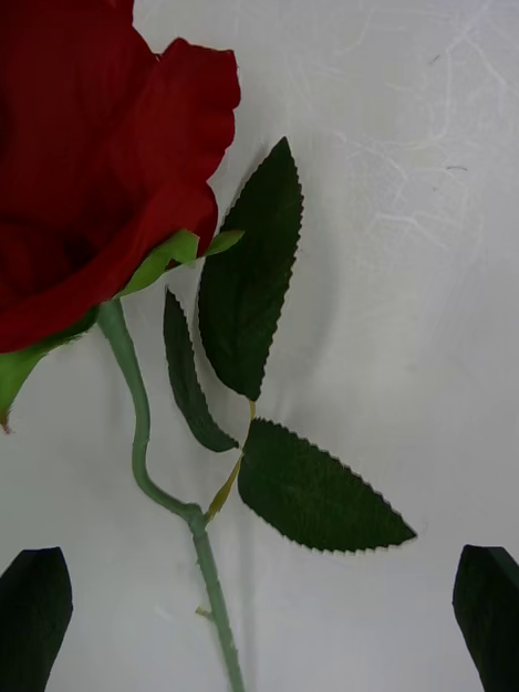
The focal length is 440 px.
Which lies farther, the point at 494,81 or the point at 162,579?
the point at 162,579

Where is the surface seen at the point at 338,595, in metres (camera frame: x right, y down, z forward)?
(0.037, 0.118, 0.204)

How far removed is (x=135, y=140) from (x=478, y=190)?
0.353ft

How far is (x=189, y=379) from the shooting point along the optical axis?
0.158 metres

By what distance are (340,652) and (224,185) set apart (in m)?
0.229

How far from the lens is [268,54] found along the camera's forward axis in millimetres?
123

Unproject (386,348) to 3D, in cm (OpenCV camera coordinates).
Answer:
(4.6, 0.1, 15.8)

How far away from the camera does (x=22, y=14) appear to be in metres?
0.115

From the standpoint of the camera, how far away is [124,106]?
0.404 feet

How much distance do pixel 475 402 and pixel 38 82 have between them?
0.594 feet

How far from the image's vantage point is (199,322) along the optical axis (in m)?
0.151

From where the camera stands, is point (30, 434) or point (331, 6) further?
point (30, 434)

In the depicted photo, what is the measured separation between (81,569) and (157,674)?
7.9 centimetres

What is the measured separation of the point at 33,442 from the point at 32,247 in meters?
0.078

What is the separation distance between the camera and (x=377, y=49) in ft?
0.406

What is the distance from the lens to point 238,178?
13.5 cm

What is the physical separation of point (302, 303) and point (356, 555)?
12.1cm

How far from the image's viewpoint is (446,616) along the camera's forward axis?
0.213m

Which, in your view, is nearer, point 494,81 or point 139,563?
point 494,81

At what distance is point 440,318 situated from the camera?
0.509 feet

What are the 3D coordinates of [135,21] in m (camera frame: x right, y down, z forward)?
(-0.034, -0.090, 0.118)
